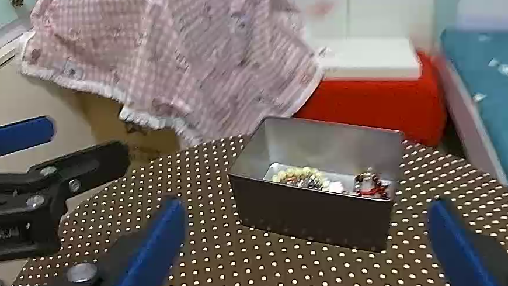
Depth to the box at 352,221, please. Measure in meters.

about 0.286 m

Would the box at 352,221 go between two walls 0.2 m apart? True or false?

true

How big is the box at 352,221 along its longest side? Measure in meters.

about 0.162 m

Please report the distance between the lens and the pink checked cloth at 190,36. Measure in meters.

about 0.901 m

